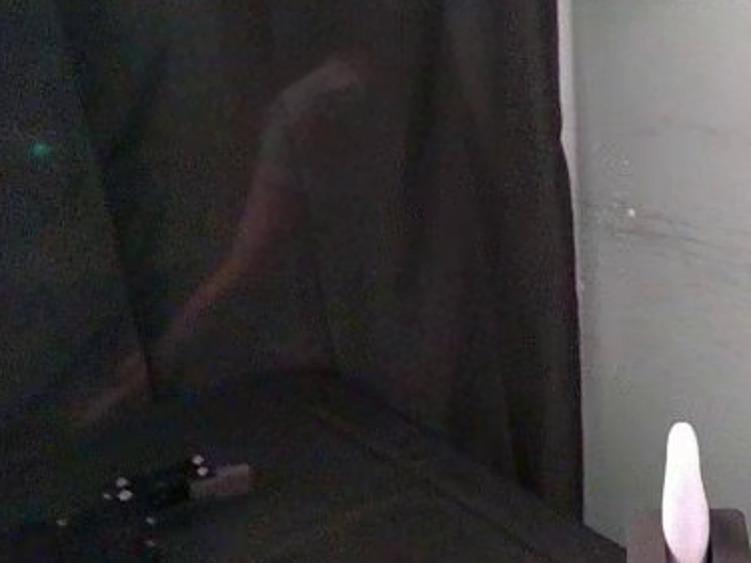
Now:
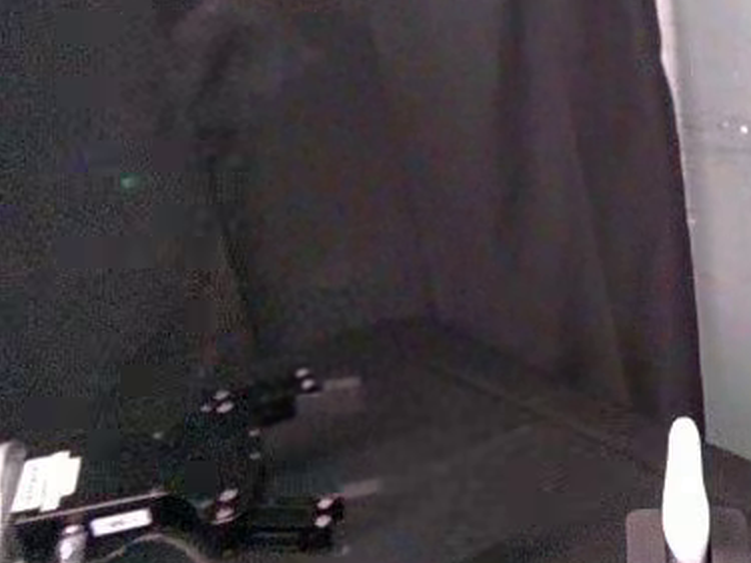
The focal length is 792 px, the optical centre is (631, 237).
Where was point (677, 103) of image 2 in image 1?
[574, 181]
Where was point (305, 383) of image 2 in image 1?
[200, 470]
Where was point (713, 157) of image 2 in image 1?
[603, 234]
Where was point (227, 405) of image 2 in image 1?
[126, 493]
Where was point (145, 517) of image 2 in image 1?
out of view
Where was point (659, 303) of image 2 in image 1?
[546, 362]
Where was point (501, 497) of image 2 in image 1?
out of view
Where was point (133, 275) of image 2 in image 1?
[32, 323]
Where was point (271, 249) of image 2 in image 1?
[174, 299]
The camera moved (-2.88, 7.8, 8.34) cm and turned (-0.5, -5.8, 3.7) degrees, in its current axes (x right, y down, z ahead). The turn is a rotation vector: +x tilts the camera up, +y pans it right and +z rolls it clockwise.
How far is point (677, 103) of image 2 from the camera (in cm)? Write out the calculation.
Same point in image 1: (574, 181)
Lens distortion: small
Corrected for the turn = (574, 181) rotated by (0.5, 5.8, -3.7) degrees = (651, 175)
Disparity in y = 175 - 103 = 72 px
Pixels from centre = 175 - 237 = -62 px
Depth = (focal length * move down - pixels from centre * move ahead) / disparity = (792 * 7.8 - (-62) * 8.34) / 72 = (6177.6 - (-517.08)) / 72 = 6694.68 / 72 = 93.0 cm
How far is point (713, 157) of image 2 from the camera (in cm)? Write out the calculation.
Same point in image 1: (603, 234)
Lens distortion: small
Corrected for the turn = (603, 234) rotated by (0.5, 5.8, -3.7) degrees = (683, 226)
Disparity in y = 226 - 157 = 69 px
Pixels from centre = 226 - 237 = -11 px
Depth = (focal length * move down - pixels from centre * move ahead) / disparity = (792 * 7.8 - (-11) * 8.34) / 69 = (6177.6 - (-91.74)) / 69 = 6269.34 / 69 = 90.9 cm
